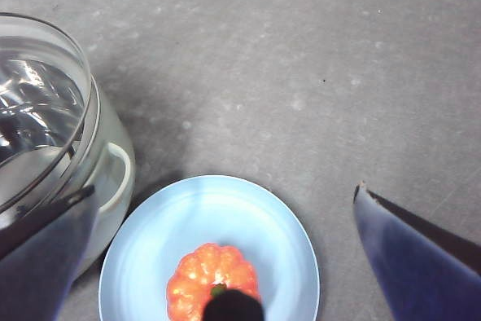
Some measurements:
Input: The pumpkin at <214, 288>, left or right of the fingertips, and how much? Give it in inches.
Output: Left: 0.4 inches
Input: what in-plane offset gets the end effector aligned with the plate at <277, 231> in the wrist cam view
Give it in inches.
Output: Right: 2.0 inches, down: 6.4 inches
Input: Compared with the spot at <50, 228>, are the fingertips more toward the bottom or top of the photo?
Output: Top
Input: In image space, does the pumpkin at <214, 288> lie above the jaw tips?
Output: No
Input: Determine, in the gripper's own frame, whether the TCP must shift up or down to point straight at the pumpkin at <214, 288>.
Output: Down
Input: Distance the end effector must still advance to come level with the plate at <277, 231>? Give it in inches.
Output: 7.5 inches
